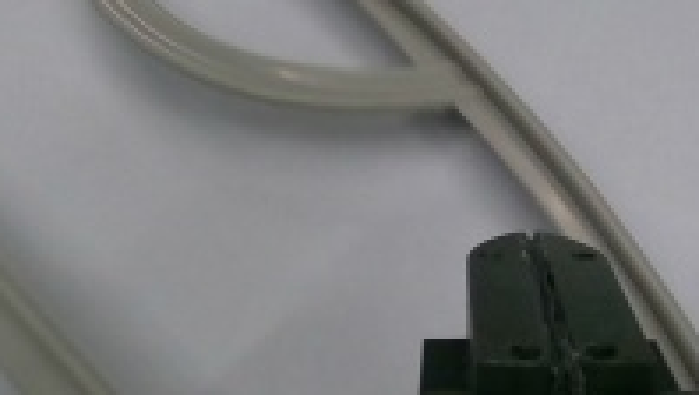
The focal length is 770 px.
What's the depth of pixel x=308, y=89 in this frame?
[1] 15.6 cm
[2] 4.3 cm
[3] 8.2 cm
[1]
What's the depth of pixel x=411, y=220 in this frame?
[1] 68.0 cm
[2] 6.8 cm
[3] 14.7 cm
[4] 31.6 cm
[3]
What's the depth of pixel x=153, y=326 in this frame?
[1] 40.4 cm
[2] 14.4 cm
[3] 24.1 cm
[2]
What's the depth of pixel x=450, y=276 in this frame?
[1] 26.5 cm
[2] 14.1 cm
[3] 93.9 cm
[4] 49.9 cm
[2]
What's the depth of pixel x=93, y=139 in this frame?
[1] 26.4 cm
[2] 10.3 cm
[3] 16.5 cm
[3]
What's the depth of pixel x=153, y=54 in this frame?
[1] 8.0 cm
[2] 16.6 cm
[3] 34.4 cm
[2]
